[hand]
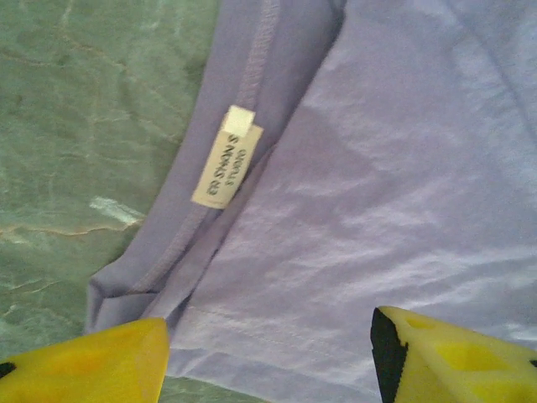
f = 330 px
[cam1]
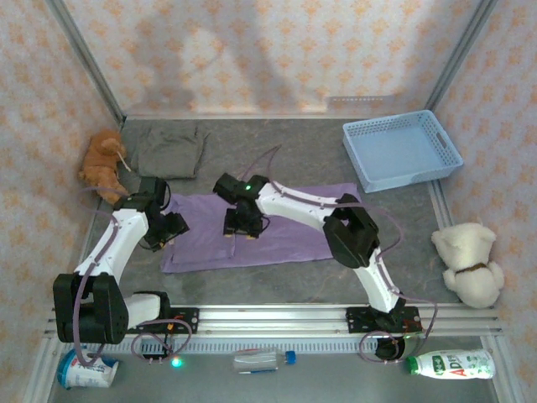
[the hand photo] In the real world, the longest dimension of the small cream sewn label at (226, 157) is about 5 cm.
